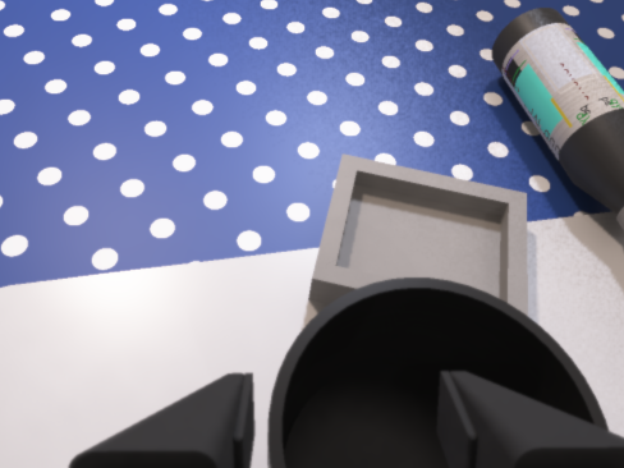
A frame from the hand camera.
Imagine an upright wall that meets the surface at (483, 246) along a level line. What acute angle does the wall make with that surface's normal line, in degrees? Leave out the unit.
0
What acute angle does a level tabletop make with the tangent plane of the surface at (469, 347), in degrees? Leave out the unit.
88
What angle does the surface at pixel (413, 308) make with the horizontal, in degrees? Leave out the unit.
89
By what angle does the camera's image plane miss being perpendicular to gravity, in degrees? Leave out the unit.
34
